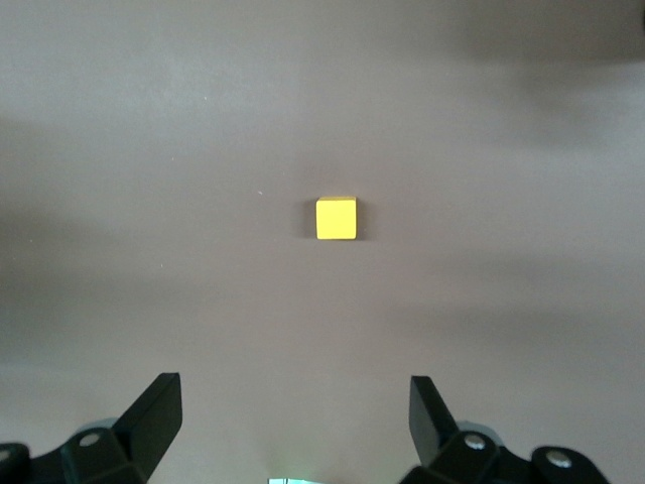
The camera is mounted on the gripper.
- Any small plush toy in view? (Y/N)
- N
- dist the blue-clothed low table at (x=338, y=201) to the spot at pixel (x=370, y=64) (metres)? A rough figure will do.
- There isn't a blue-clothed low table in this view.
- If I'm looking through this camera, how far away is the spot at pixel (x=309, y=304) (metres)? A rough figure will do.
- 0.57 metres
